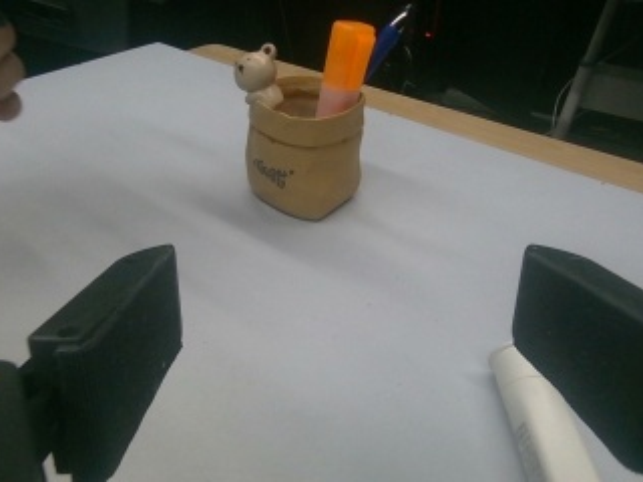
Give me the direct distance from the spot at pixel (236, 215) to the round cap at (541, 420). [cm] 22.0 cm
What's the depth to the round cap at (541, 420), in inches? Approximately 6.9 in.
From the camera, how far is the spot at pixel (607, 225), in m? It's about 0.314 m away.
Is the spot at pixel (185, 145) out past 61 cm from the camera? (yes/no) No
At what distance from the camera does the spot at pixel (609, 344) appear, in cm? It's roughly 7.5 cm from the lens.
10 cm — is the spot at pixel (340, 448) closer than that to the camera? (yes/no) No
